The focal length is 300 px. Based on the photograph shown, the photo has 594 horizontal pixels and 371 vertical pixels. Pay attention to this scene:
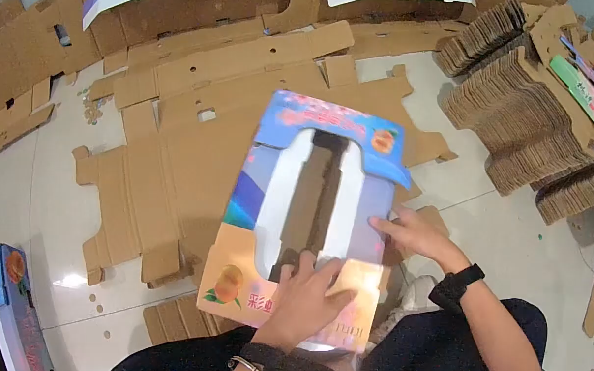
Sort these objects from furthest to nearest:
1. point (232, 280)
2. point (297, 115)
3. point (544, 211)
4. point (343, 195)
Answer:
point (544, 211) > point (297, 115) > point (343, 195) > point (232, 280)

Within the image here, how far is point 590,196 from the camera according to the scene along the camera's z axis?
19.12 inches

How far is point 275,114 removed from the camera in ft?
1.688

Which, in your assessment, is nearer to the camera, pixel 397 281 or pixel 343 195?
pixel 343 195

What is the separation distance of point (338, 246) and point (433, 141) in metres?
0.387

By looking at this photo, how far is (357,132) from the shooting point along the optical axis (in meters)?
0.509

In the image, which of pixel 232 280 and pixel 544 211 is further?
pixel 544 211

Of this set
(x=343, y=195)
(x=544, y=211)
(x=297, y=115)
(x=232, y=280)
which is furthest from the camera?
(x=544, y=211)

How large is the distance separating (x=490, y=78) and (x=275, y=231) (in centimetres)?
57.9

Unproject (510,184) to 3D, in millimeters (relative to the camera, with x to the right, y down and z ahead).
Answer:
(514, -10, 602)

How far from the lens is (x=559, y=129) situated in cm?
46.0

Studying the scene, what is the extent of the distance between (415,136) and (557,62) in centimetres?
47.9

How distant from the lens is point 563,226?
620mm

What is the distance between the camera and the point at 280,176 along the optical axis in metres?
0.475

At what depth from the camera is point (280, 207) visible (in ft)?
1.492

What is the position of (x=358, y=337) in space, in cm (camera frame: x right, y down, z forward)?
(7.9, 21.3, 37.7)

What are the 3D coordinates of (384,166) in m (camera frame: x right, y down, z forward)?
(0.144, -0.032, 0.482)

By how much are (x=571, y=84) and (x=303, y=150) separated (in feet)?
2.369

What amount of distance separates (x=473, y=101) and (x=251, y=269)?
634 millimetres

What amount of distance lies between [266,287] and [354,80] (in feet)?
1.729

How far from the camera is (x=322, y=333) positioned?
1.247ft

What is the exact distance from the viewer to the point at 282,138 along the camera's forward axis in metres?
0.498

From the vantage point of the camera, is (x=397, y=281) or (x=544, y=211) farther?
(x=544, y=211)
